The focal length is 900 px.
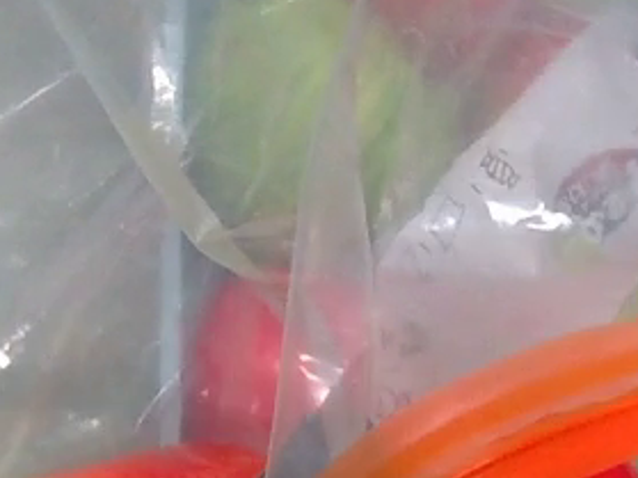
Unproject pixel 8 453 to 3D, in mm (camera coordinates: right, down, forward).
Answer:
(-105, 73, 302)

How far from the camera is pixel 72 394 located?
31.0 centimetres

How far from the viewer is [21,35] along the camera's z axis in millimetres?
346

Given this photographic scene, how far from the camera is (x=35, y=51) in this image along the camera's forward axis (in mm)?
346

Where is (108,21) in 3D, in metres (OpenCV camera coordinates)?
(-0.078, -0.081, 0.350)

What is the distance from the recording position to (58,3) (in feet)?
1.151

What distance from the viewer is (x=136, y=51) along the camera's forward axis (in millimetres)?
346

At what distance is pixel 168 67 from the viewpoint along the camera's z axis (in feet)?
1.127

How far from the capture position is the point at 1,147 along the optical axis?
334 millimetres

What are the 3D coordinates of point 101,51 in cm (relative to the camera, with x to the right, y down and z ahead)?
(-8.0, -6.9, 34.7)

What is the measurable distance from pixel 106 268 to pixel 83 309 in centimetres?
1.7

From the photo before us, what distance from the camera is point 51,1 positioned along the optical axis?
1.151 feet

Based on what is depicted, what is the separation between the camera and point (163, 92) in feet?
1.121
